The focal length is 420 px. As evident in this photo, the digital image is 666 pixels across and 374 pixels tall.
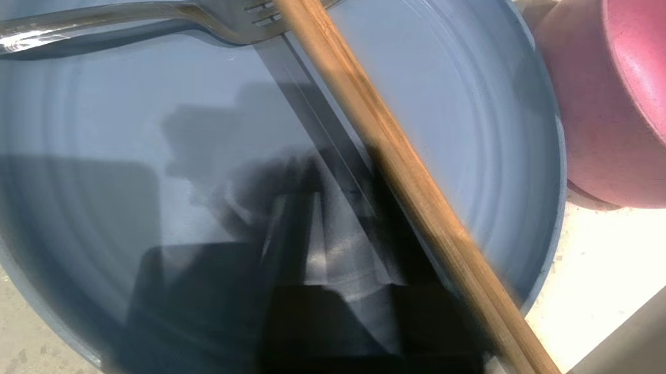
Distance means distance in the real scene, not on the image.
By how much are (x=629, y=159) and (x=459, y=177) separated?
64 millimetres

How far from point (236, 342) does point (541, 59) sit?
0.166 m

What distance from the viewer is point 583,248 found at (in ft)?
0.665

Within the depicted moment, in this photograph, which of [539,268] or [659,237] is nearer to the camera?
[539,268]

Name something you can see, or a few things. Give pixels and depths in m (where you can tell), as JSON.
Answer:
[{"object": "slim silver metal fork", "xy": [88, 21], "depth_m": 0.127}, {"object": "round light blue matte plate", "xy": [88, 130], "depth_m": 0.131}, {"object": "small matte pink bowl", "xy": [635, 78]}]

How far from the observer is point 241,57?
160 mm

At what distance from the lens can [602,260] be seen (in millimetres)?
205

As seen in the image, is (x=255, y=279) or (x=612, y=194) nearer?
(x=255, y=279)

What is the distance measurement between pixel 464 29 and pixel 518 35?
0.076 ft

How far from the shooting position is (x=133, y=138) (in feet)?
0.444

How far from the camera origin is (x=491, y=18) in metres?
0.190

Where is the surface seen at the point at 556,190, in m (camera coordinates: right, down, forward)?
(0.086, 0.001, 0.166)

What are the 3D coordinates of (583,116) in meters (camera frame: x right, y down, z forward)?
(0.101, -0.029, 0.173)

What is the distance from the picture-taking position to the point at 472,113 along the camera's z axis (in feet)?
0.609

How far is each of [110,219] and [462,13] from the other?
0.172 meters

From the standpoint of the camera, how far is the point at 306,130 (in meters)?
0.162

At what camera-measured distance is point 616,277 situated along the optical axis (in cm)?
20.6
